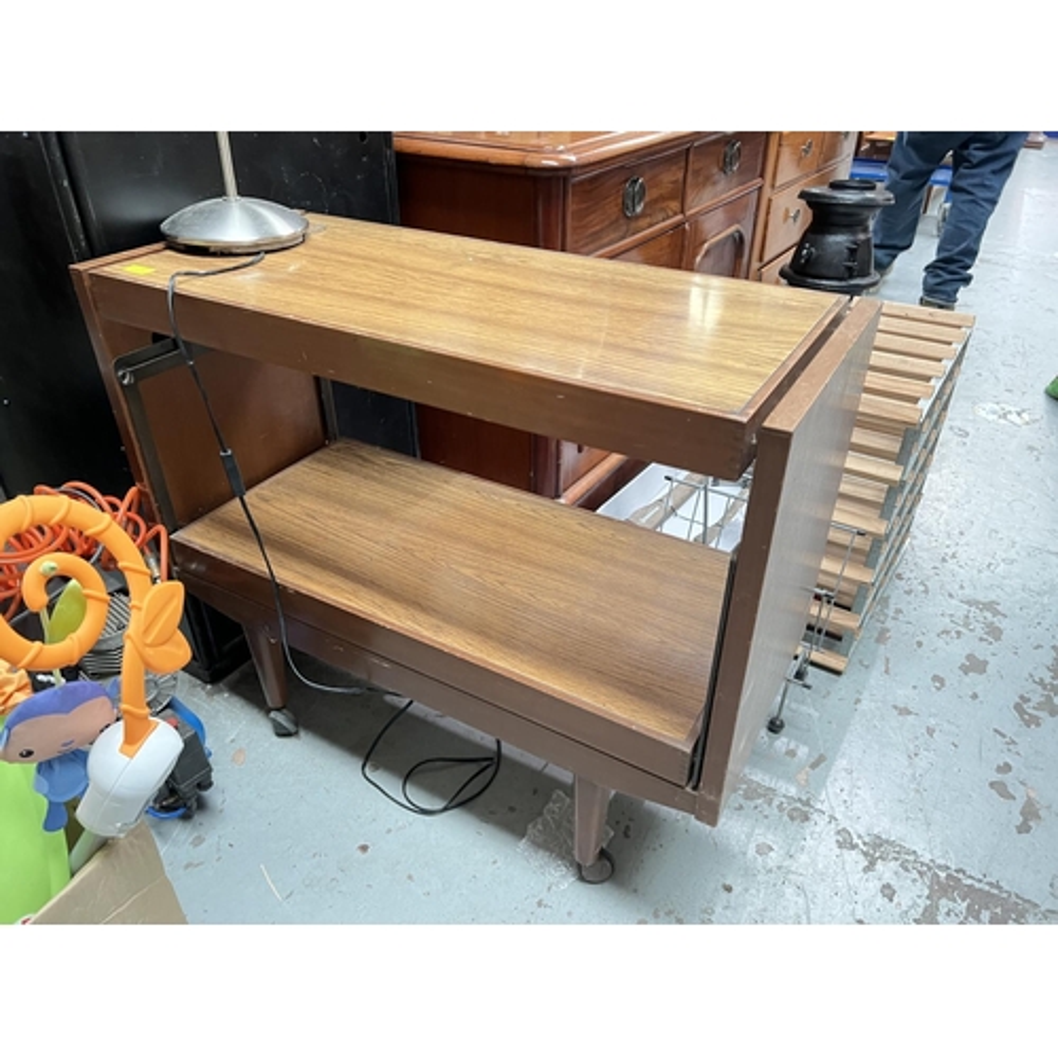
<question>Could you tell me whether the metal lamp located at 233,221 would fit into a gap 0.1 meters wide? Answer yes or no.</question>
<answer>no</answer>
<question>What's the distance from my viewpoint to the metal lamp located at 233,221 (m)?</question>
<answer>approx. 1.79 meters</answer>
